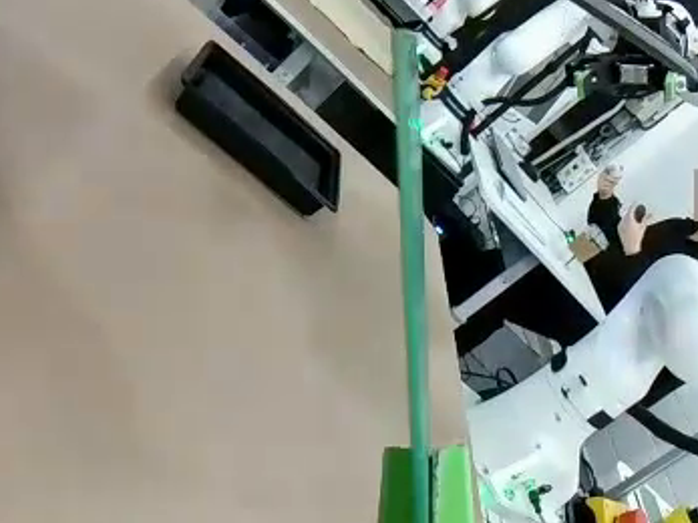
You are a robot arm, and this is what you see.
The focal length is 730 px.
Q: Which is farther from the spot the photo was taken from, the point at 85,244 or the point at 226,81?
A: The point at 226,81.
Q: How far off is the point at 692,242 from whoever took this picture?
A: 2549 mm.
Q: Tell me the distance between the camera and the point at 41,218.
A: 409 mm.
